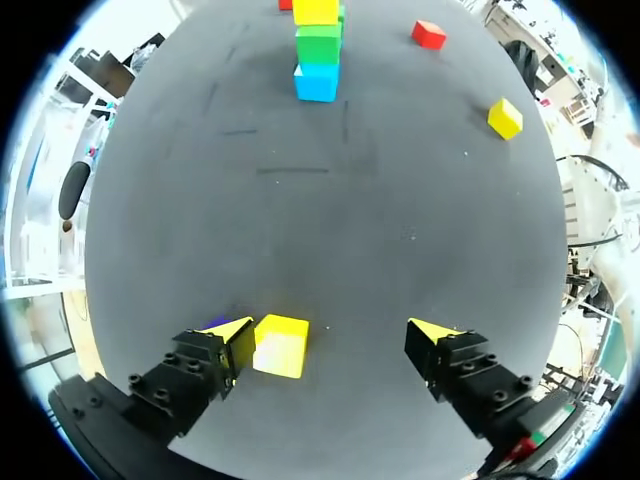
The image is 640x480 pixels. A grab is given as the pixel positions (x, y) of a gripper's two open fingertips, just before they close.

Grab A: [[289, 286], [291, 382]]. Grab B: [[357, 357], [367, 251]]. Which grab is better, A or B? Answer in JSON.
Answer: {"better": "A", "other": "misses"}

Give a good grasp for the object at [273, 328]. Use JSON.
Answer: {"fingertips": [[247, 333], [323, 342]]}

